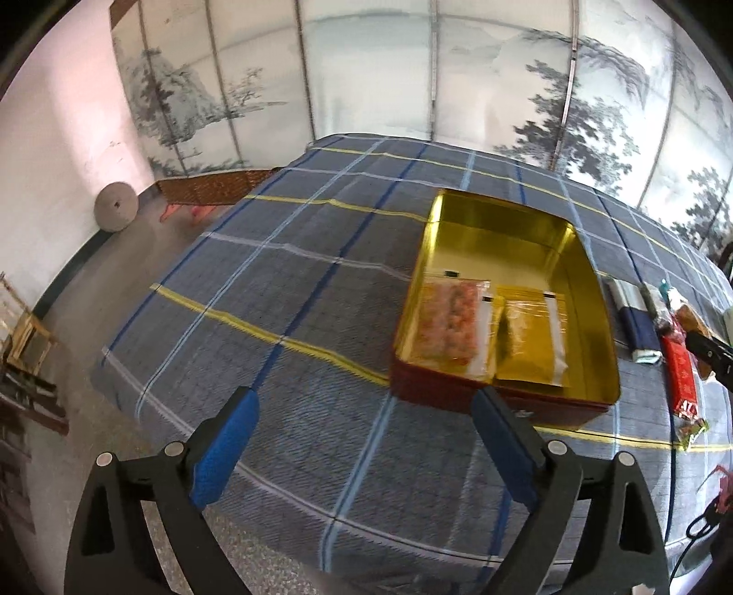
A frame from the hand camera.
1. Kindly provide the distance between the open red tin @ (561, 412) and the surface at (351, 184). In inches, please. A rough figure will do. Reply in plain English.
The real-world distance between the open red tin @ (561, 412) and the surface at (351, 184) is approximately 16 in.
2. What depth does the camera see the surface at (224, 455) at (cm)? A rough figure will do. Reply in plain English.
The surface at (224, 455) is at a depth of 7 cm.
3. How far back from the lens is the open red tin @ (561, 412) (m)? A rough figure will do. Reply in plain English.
The range from the camera to the open red tin @ (561, 412) is 0.15 m.
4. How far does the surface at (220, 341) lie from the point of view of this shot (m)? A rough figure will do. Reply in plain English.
Measured from the camera, the surface at (220, 341) is 0.24 m away.
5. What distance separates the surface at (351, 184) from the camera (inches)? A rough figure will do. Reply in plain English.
From the lens, the surface at (351, 184) is about 16 in away.
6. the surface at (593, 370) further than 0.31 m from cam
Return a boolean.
false
